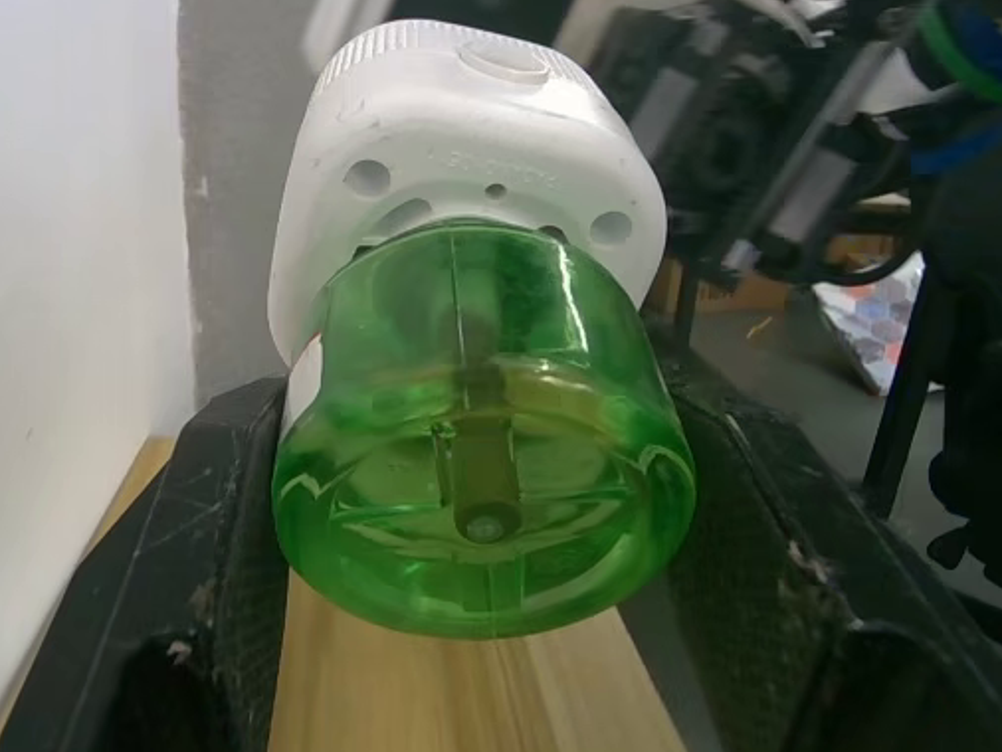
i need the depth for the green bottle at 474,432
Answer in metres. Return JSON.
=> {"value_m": 0.069}
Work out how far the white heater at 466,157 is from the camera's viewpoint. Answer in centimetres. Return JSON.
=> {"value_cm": 9.0}
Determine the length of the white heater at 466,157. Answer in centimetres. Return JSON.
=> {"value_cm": 7.5}
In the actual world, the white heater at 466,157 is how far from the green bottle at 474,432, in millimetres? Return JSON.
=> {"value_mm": 36}
